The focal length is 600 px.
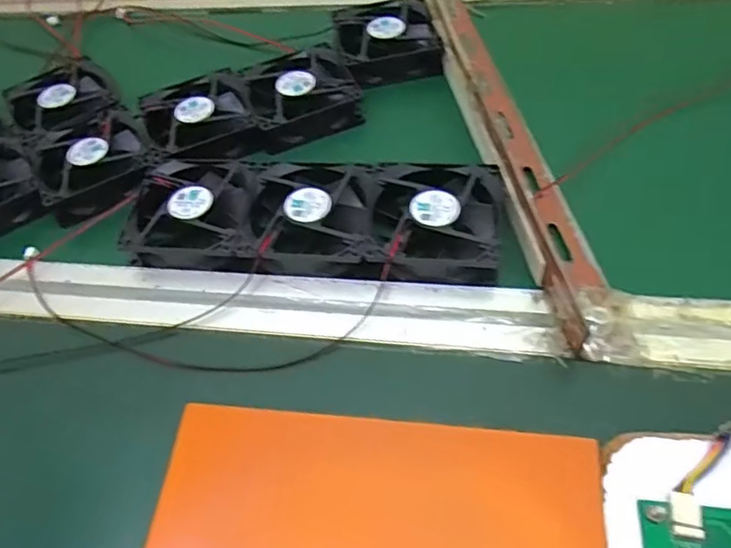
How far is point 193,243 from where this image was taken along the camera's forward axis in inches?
15.01

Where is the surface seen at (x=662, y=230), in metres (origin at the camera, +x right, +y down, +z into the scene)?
(0.262, -0.039, 0.545)

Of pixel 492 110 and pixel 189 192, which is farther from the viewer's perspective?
pixel 492 110

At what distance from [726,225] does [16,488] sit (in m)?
0.621

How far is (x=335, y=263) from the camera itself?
1.198 ft

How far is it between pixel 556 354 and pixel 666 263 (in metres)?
0.274

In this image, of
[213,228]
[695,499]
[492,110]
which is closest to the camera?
[695,499]

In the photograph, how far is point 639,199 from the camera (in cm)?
54.8

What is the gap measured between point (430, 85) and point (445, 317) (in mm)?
213

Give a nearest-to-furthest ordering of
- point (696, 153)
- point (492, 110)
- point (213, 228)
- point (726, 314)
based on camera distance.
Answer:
point (726, 314)
point (213, 228)
point (492, 110)
point (696, 153)

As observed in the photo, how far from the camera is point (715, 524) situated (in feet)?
0.857

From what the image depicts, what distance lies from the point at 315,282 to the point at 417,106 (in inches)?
7.07

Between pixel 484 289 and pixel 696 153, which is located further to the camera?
pixel 696 153

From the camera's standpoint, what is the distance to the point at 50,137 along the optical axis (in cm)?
44.9

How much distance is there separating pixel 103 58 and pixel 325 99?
248mm

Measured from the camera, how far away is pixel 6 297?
38.3cm

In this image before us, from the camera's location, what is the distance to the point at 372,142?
0.454m

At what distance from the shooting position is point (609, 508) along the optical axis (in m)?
0.269

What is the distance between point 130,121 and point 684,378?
1.334 feet

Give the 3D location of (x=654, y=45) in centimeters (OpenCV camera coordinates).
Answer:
(25.7, -20.3, 54.8)

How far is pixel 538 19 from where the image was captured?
0.562m

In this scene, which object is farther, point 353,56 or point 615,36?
point 615,36

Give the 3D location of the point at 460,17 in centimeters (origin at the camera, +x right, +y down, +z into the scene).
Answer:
(8.0, -21.6, 50.7)
